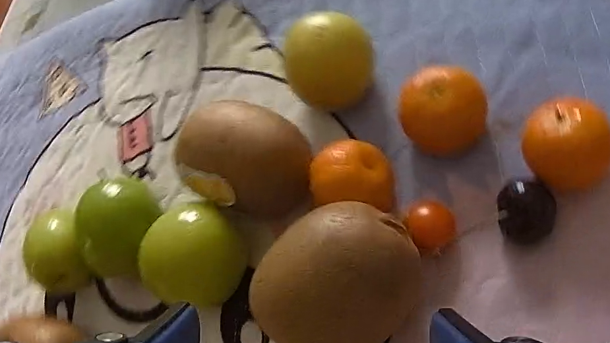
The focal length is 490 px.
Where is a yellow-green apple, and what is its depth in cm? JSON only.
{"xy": [330, 57], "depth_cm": 21.9}
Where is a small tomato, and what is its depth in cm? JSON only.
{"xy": [430, 225], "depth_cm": 19.4}
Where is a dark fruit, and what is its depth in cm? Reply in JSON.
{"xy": [527, 209], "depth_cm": 18.0}
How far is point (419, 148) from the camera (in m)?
0.21
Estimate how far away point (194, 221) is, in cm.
20.9
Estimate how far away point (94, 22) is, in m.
0.35
